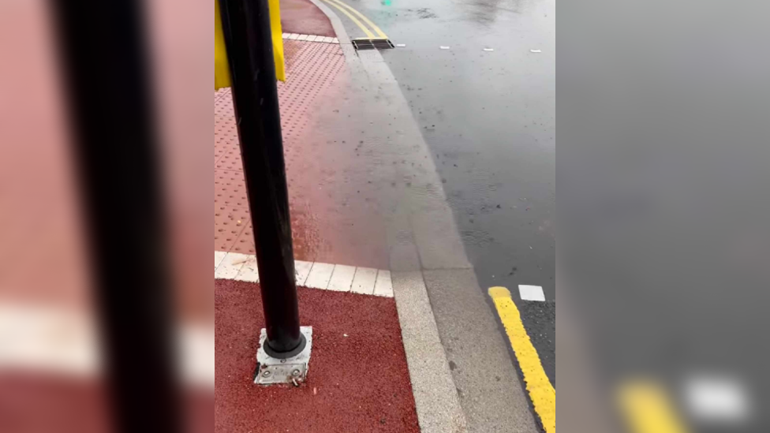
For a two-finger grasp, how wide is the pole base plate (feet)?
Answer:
0.7
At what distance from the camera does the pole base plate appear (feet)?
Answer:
8.3
